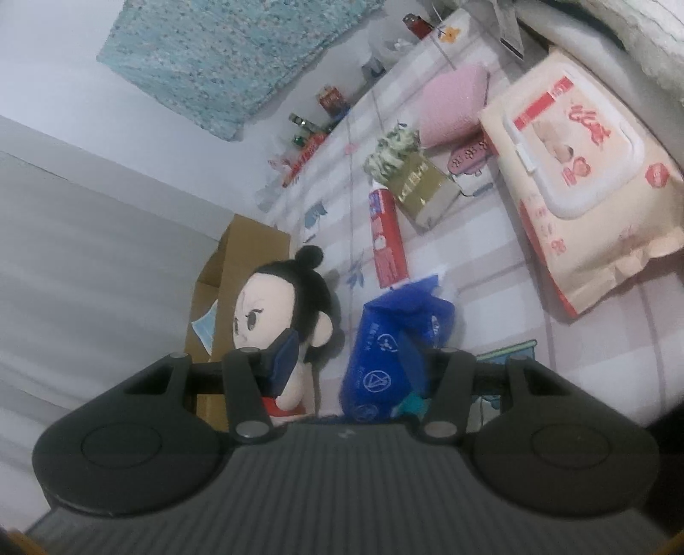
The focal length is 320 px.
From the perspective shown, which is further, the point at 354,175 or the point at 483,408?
the point at 354,175

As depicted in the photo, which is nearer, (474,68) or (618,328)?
(618,328)

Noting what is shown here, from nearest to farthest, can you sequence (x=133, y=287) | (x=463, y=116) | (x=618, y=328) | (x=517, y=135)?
(x=618, y=328)
(x=517, y=135)
(x=463, y=116)
(x=133, y=287)

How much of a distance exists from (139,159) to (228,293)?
1.564 metres

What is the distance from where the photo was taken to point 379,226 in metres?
0.367

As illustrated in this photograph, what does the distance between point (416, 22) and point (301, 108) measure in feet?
2.520

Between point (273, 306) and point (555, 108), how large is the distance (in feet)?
1.094

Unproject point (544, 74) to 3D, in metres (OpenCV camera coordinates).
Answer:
(0.157, -0.160, 0.181)

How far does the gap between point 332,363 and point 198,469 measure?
354mm

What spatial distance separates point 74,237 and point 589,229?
1.837m

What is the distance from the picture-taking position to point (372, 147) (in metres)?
0.479

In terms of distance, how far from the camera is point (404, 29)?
1.155m

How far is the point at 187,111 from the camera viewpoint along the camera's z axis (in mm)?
1391

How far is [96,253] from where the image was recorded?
123.6 cm

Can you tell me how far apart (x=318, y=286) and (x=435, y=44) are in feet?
1.409

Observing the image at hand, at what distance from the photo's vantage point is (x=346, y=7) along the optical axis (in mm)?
1050

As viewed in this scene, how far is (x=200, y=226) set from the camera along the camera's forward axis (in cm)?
184.1

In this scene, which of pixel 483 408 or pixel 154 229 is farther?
pixel 154 229

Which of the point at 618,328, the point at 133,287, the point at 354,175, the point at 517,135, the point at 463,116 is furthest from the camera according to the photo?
the point at 133,287

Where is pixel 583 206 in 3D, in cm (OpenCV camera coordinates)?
(14.4, -4.2, 15.3)

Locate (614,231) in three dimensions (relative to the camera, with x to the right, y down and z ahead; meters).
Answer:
(0.155, -0.025, 0.136)

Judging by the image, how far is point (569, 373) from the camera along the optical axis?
178 millimetres

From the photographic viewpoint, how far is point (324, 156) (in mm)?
607
